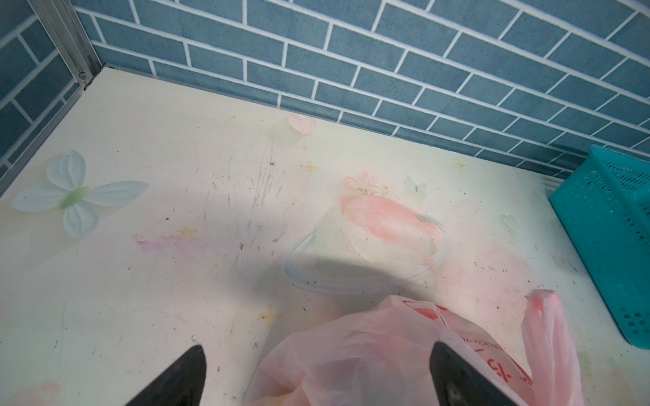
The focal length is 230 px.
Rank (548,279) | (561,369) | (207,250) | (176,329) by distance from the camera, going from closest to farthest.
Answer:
(561,369), (176,329), (207,250), (548,279)

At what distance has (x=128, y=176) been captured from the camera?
286mm

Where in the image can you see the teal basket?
(605, 239)

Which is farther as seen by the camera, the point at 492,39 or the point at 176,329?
the point at 492,39

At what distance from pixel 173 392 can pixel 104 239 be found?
258mm

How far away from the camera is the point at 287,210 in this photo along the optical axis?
320 mm

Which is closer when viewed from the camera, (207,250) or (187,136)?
(207,250)

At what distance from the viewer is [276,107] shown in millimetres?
445

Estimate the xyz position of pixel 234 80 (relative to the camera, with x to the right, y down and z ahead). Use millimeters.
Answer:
(-146, -233, 404)

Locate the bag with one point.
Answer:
(369, 359)

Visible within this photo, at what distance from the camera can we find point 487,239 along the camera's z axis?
392 millimetres

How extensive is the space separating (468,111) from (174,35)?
0.526 meters

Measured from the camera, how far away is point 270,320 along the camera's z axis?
251 mm

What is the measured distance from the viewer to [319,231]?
0.317 metres

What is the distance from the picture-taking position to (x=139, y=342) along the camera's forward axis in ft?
0.702

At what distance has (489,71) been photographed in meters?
0.383

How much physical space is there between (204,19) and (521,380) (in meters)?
0.534

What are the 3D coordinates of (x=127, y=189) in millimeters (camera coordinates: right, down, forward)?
(-231, -36, 278)

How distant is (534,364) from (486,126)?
1.483 feet
